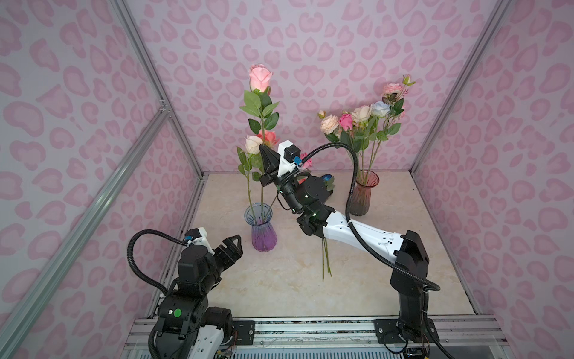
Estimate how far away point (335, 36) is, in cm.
79.5
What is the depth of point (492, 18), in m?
0.727
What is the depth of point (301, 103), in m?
0.974
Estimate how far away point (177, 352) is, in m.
0.432
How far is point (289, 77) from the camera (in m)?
0.898
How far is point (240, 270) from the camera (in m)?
0.892
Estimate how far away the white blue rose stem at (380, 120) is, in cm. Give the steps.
Actual size ≈ 13.4 cm
Endpoints: (371, 105), (389, 135)
Size in the image = √((389 − 371)² + (135 − 105)²) = 35 px
Focal length ≈ 220 px
Distance = focal length × actual size / size in the image = 220 × 13.4 / 35 = 84.2 cm
